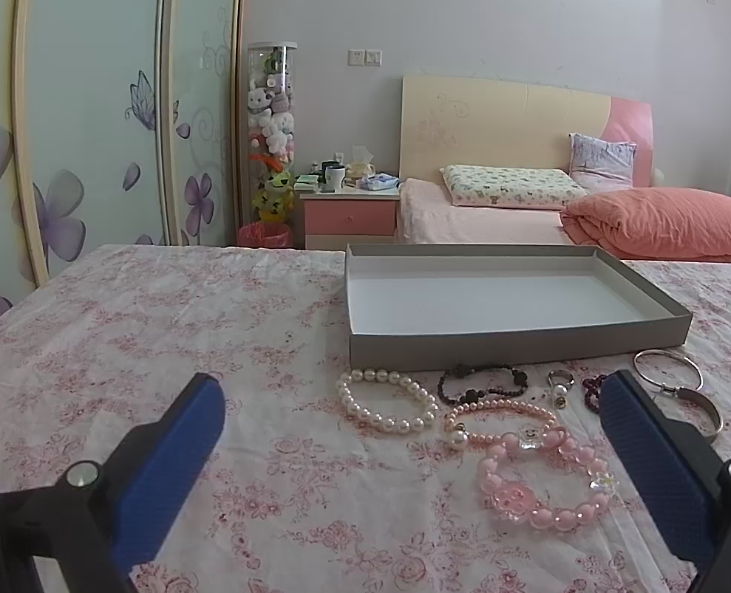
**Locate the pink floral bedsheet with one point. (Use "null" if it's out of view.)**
x=120, y=362

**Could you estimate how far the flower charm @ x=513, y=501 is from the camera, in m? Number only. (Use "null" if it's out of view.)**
0.23

